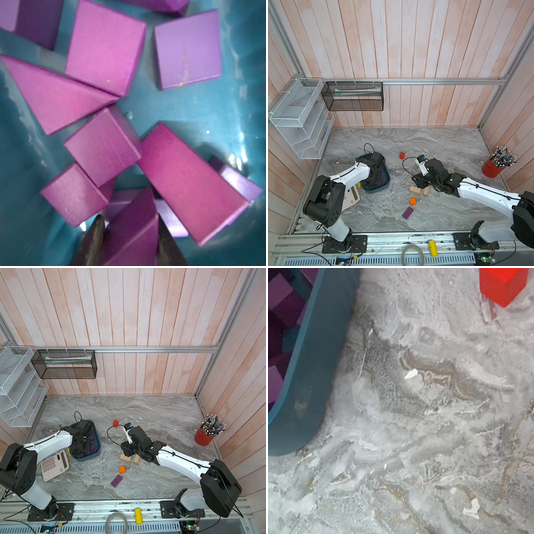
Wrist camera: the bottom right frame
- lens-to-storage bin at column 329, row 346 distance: 26 cm
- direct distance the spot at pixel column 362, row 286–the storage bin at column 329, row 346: 9 cm
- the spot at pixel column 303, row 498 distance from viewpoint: 24 cm
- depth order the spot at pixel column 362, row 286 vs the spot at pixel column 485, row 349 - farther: the spot at pixel column 362, row 286
